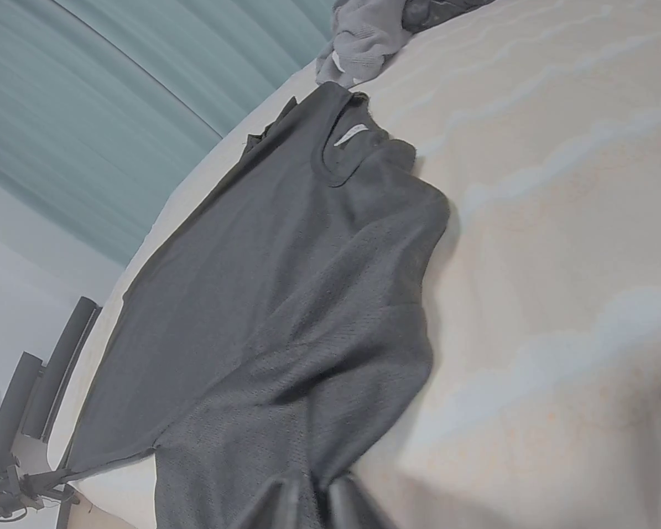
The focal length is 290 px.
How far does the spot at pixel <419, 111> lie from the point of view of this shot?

21.9 centimeters.

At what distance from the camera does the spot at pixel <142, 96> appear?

138.9 centimeters.

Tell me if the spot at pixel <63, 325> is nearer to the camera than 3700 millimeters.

Yes.

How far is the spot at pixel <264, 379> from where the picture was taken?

13.9 centimeters.

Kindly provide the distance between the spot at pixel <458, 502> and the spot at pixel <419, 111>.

24.9 centimeters.

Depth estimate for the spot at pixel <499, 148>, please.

14.1 centimeters.

